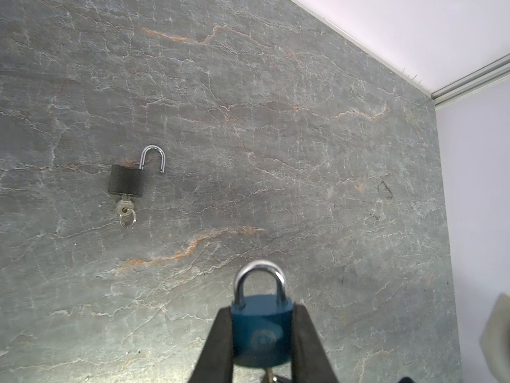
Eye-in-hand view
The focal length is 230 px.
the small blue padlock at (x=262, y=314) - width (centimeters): 2.3
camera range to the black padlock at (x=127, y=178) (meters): 0.242
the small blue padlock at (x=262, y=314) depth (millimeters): 85
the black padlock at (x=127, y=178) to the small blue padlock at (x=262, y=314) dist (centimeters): 21.7
